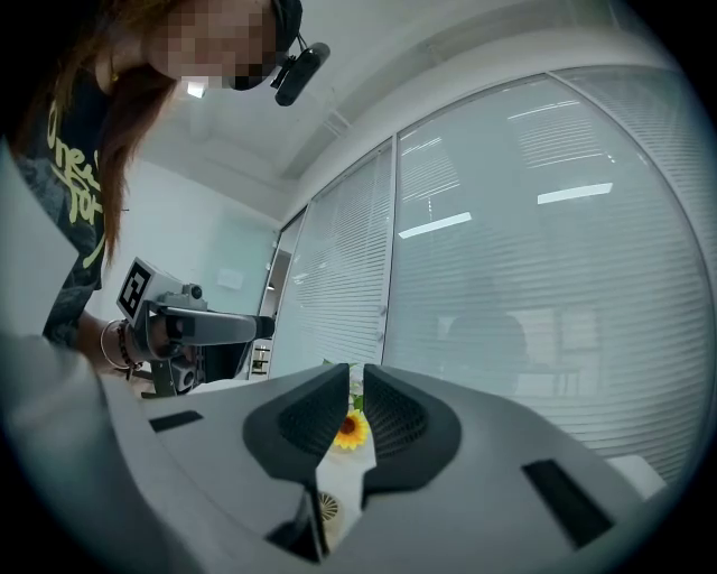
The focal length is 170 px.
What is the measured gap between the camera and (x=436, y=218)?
56.6 centimetres

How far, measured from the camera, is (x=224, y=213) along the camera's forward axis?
173.3 cm

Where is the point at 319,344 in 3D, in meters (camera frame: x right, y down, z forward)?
(-0.205, 0.313, 0.818)

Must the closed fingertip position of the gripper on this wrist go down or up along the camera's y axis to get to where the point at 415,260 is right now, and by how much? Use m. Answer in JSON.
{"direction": "up", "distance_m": 0.134}

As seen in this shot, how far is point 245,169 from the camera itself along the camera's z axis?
6.370 ft

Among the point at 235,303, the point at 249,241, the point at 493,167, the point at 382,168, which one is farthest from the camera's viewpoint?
the point at 249,241

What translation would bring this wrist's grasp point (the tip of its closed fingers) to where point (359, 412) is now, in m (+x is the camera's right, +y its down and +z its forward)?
(0.005, 0.199, 0.177)

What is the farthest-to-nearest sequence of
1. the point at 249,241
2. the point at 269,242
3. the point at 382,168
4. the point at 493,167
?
1. the point at 269,242
2. the point at 249,241
3. the point at 382,168
4. the point at 493,167

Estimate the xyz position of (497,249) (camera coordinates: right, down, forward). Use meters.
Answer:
(0.385, -0.094, 0.391)

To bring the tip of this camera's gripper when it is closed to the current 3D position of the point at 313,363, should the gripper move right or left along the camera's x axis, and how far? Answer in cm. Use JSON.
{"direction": "left", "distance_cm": 23.6}

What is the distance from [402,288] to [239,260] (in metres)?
2.09

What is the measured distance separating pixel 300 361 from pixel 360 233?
0.79 metres

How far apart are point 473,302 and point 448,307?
72mm

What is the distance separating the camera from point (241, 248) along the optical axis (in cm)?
186.1

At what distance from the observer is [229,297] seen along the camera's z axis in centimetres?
170.9

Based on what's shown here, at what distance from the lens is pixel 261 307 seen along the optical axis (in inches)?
77.14

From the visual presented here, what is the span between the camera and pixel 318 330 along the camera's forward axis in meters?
0.86

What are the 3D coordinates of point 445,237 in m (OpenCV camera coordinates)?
(0.286, -0.155, 0.522)

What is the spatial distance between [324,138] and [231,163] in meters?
1.40

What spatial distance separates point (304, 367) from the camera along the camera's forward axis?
0.86m

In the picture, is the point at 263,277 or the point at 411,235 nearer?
the point at 411,235

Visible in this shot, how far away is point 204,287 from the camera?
1.52m

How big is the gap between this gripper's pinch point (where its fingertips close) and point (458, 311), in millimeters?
434

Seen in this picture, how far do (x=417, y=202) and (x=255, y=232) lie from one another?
7.068 ft

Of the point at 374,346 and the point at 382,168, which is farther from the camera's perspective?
the point at 382,168

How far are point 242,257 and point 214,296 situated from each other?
1.923ft

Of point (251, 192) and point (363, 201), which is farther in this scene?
point (251, 192)
